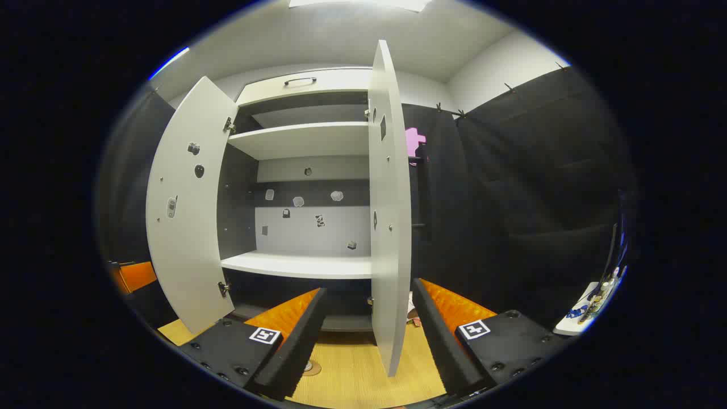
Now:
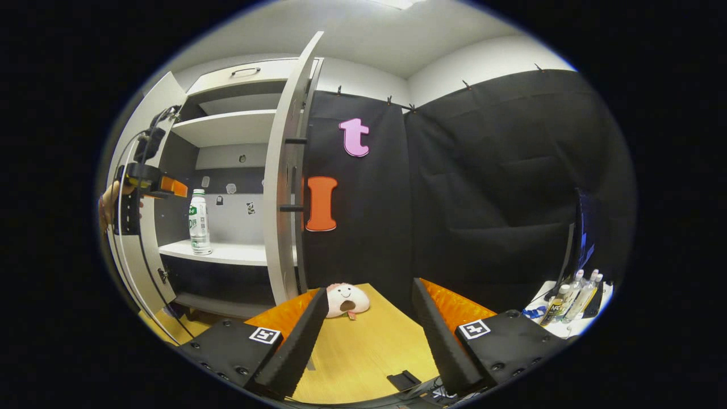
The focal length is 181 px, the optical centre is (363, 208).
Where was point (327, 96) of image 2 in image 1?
hidden
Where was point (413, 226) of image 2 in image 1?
[475, 233]
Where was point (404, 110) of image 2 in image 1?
[455, 116]
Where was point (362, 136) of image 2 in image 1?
[421, 145]
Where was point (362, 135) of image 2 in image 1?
[420, 144]
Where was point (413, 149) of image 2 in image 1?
[469, 155]
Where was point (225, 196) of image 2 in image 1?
[292, 209]
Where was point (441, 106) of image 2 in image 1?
[489, 111]
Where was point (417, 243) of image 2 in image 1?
[479, 250]
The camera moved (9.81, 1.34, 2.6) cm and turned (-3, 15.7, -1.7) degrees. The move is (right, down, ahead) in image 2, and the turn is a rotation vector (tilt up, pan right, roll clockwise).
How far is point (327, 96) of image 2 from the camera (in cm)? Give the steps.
Match in image 1: hidden, so can't triangulate
Estimated depth ≈ 103.6 cm
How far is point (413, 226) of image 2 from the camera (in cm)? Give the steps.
Match in image 1: (475, 233)
Lens distortion: too large to triangulate
Estimated depth ≈ 118.3 cm
